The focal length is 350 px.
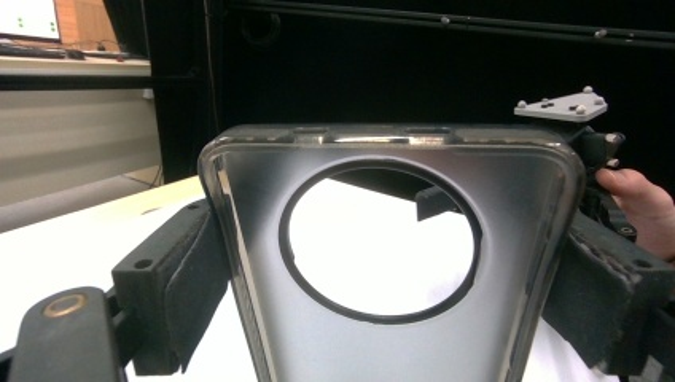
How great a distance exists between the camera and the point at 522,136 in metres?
0.065

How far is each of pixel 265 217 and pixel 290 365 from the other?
0.045 metres

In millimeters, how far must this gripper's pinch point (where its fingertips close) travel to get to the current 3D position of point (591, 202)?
205

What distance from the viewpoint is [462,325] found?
0.084 meters

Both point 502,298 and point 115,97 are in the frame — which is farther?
point 115,97

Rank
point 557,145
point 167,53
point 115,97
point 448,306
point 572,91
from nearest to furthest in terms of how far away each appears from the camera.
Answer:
point 557,145, point 448,306, point 572,91, point 167,53, point 115,97

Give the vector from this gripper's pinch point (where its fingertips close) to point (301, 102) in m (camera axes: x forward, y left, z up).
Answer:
(1.364, 0.159, 0.382)

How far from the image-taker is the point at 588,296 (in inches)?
2.55

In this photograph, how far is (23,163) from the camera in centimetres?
125.1

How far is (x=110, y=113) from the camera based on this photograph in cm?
150.4

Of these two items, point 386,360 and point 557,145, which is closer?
point 557,145

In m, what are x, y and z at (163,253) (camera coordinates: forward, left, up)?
(0.064, 0.032, -0.012)

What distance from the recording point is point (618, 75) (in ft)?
3.118

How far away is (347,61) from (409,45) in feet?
0.820

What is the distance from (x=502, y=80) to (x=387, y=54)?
401mm

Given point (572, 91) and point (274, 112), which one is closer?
point (572, 91)

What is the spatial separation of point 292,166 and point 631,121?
124.0 centimetres

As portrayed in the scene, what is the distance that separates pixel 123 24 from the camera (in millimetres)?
1909

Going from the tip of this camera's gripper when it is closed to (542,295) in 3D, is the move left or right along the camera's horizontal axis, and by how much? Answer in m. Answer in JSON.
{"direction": "right", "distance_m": 0.034}

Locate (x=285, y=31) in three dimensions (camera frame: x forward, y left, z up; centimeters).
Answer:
(142.3, 20.9, 66.0)

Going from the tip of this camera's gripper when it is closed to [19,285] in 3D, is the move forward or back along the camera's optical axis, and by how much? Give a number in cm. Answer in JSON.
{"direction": "forward", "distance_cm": 16.9}

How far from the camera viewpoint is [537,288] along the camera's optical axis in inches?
2.90

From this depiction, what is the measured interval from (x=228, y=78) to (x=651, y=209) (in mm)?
1487

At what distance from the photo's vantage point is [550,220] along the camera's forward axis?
68 millimetres

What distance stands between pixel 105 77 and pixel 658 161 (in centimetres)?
164.7

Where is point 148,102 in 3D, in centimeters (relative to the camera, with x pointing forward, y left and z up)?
(166.7, 91.3, 42.6)

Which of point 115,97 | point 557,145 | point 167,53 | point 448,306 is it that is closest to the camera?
point 557,145
